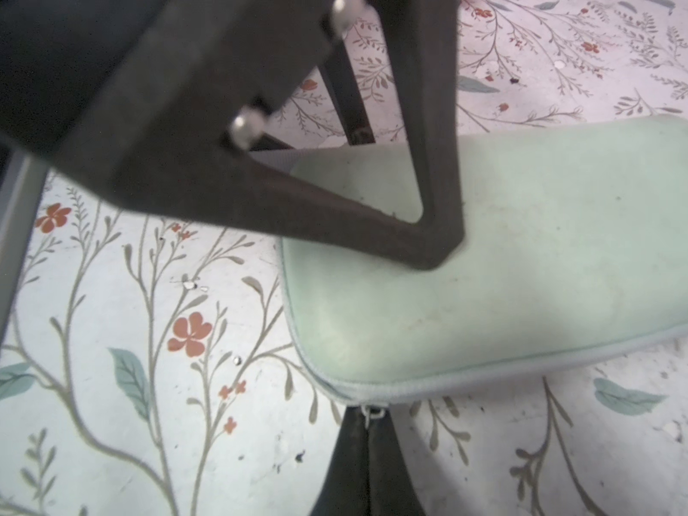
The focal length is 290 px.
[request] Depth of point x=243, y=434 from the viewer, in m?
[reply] around 0.101 m
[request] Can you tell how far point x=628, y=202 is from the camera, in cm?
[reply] around 10.4 cm
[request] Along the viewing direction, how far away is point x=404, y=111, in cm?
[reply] around 6.2 cm
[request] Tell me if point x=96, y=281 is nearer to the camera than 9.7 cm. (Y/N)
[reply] N
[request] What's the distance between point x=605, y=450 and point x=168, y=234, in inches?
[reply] around 7.5 in
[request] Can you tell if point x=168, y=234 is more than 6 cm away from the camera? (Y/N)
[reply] Y
